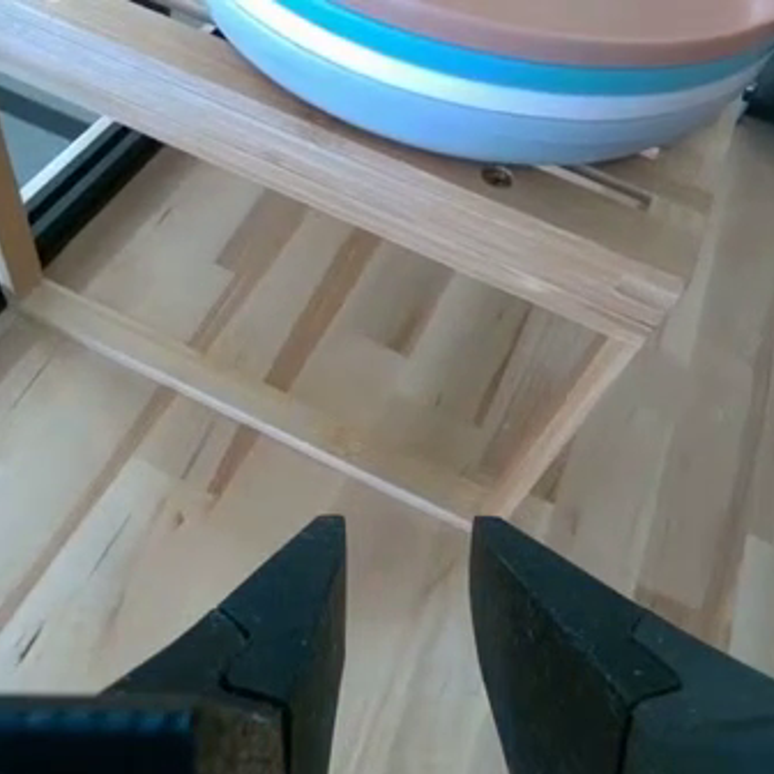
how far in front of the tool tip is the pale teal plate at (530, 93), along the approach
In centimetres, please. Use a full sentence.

Projected onto the approach axis, the distance from the fingertips to the pale teal plate at (530, 93) comes to 8.9cm.

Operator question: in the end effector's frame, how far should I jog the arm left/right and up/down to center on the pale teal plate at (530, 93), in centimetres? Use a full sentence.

In the end effector's frame, pointing the fingers straight at the pale teal plate at (530, 93) calls for a shift of 3.1cm right and 6.8cm up.

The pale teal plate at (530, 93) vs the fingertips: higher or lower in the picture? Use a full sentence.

In the picture, the pale teal plate at (530, 93) appears higher than the fingertips.

